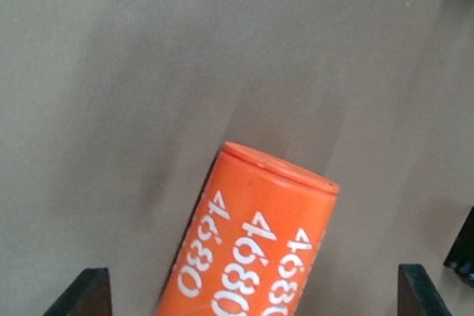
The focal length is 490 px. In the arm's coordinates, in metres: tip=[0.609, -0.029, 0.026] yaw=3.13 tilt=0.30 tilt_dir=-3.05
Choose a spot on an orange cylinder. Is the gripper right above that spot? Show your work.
Orange cylinder: at (242, 286)
Spot straight below the gripper: (257, 276)
Error right in the picture ≈ -0.007 m
Error up in the picture ≈ 0.000 m
Picture right, in the arm's axes = (cos(yaw), sin(yaw)) = (cos(3.13), sin(3.13)) = (-1.000, 0.012)
Picture up, in the arm's axes = (-sin(yaw), cos(yaw)) = (-0.012, -1.000)
Move = error right × picture right + error up × picture up = -0.007 × (-1.000, 0.012) + 0.000 × (-0.012, -1.000) = (0.007, 0.000) m
Target = tip + move = (0.609, -0.029) + (0.007, 0.000) = (0.616, -0.029) m
Distance to move = √(0.007² + 0.000²) = 0.007 m
Lined up (within 0.02 m)? 0.007 < 0.02, so yes
